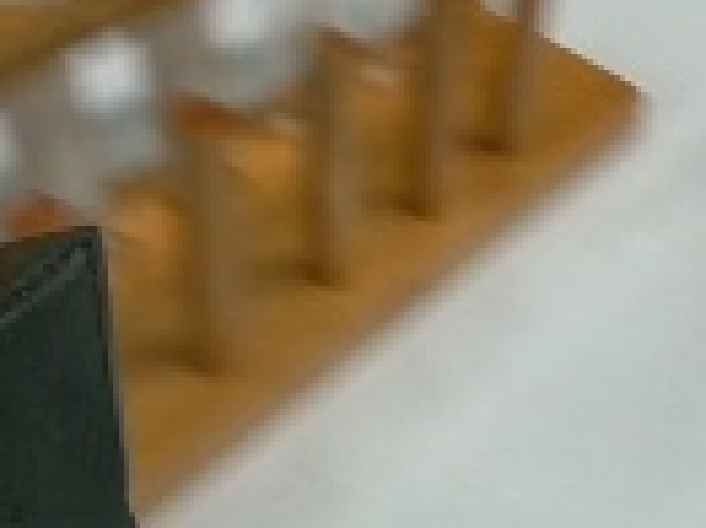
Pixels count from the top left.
So how far away from us is pixel (207, 266) in this picture, in cm?
Answer:
About 21.1cm.
Find how much deeper pixel (158, 255) is than pixel (234, 282) in this image. Give it in cm.
Answer:
About 3.6cm.
Using depth, how far is pixel (158, 255) from pixel (272, 525), in cm?
Answer:
About 6.3cm.
Guess how far pixel (681, 320) is from the lens. Give it in cm.
Answer:
About 25.9cm.
Depth reading at pixel (56, 396), in cm?
Answer:
About 8.3cm.
